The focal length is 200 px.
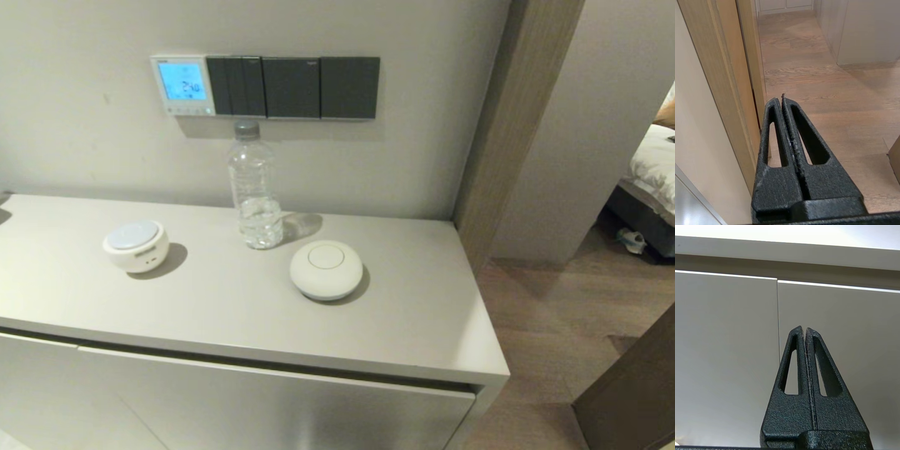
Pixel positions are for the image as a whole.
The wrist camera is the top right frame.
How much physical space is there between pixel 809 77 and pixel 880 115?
505 millimetres

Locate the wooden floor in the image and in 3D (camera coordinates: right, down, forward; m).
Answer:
[835, 77], at (0.322, -0.237, 1.449)

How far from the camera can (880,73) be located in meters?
1.491

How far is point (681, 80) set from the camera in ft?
0.733

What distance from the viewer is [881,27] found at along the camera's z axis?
4.314 feet

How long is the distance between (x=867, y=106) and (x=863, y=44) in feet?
1.447

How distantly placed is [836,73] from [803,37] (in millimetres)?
568

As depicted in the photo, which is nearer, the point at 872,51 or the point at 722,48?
the point at 722,48

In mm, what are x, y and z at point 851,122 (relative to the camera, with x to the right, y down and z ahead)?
(350, 57, 1189)

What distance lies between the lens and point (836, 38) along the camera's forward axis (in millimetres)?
1477

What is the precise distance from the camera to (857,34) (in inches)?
53.47

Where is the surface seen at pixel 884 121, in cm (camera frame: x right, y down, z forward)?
(52.8, 4.8, 120.4)

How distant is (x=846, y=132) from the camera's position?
114.0 centimetres

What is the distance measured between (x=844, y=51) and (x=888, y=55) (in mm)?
311

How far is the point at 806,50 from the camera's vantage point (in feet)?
5.556

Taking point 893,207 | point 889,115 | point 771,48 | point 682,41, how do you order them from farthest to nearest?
point 771,48 → point 889,115 → point 893,207 → point 682,41

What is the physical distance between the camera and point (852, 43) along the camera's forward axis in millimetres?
1414

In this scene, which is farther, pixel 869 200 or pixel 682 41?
pixel 869 200
